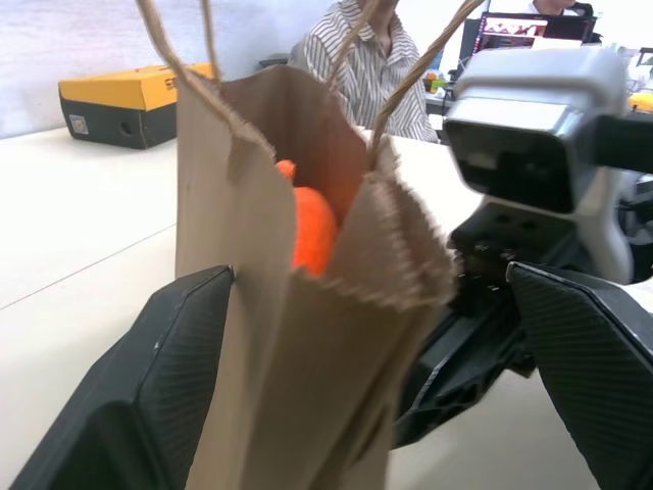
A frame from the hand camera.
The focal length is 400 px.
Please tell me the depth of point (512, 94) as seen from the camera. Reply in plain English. From where the picture was taken, point (512, 94) is about 12.0 centimetres away.
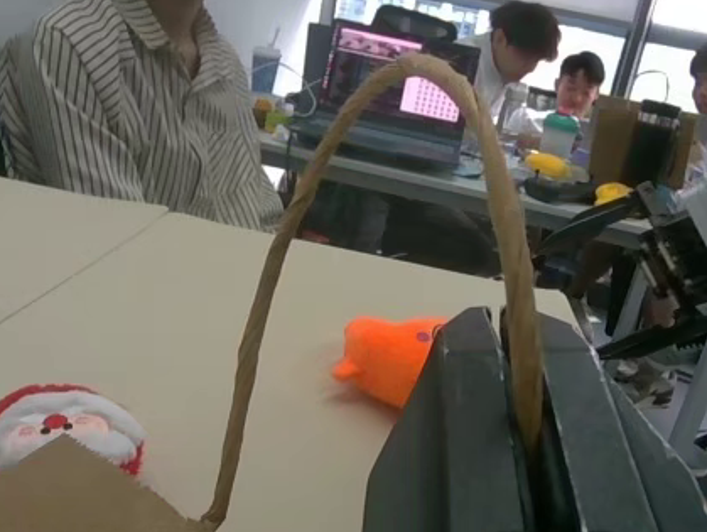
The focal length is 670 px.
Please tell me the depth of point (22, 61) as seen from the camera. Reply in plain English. From where the picture was taken, point (22, 61) is about 85.4 centimetres away.
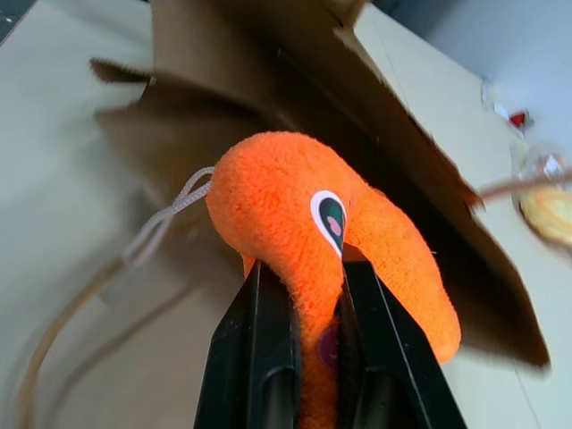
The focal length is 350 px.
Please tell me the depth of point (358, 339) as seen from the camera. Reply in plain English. From where the picture was taken, point (358, 339) is about 6.0 centimetres away.
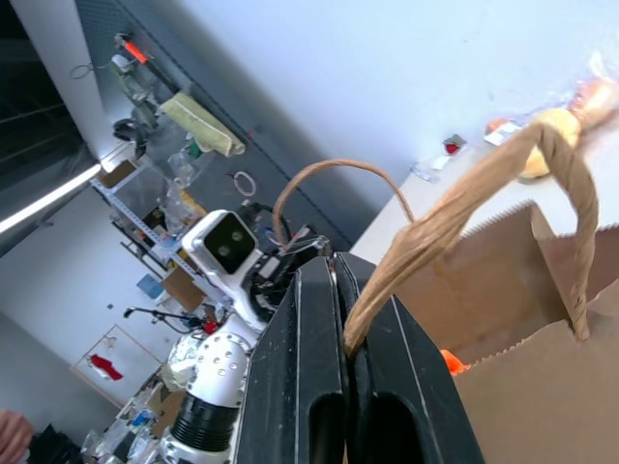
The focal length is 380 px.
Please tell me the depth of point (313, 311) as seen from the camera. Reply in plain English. From where the picture was taken, point (313, 311) is about 6.9 centimetres away.
